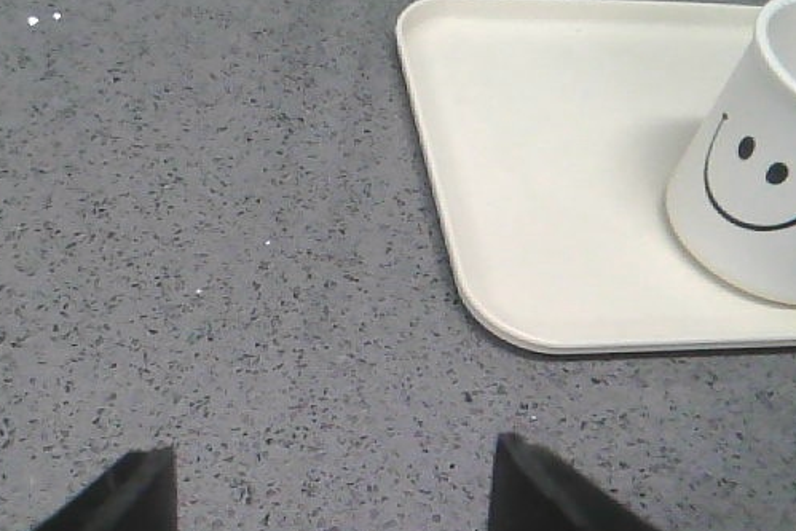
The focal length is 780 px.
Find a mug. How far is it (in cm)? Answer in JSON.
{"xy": [756, 182], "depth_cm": 28.8}
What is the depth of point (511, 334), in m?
0.29
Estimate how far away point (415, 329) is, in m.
0.29
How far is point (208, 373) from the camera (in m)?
0.27
